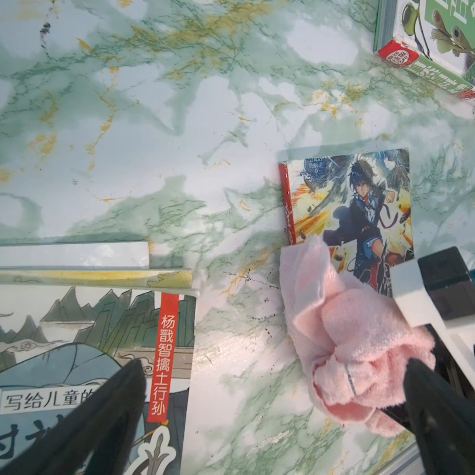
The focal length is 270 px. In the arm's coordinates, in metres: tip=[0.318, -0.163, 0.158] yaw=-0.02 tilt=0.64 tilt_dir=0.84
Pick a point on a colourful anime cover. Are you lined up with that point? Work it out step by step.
Colourful anime cover: pixel (349, 206)
Where the gripper would land if it went straight down: (198, 292)
Error right in the image ≈ 0.151 m
Error up in the image ≈ 0.067 m
Image right, in the arm's axes = (cos(yaw), sin(yaw)) = (cos(-0.02), sin(-0.02)) = (1.000, -0.020)
Image up, in the arm's axes = (-sin(yaw), cos(yaw)) = (0.020, 1.000)
Move = error right × image right + error up × image up = 0.151 × (1.000, -0.020) + 0.067 × (0.020, 1.000) = (0.152, 0.064) m
Target = tip + move = (0.318, -0.163) + (0.152, 0.064) = (0.470, -0.099) m
Length of the move = √(0.152² + 0.064²) = 0.165 m
Lined up (within 0.02 m)? 0.165 ≥ 0.02, so no
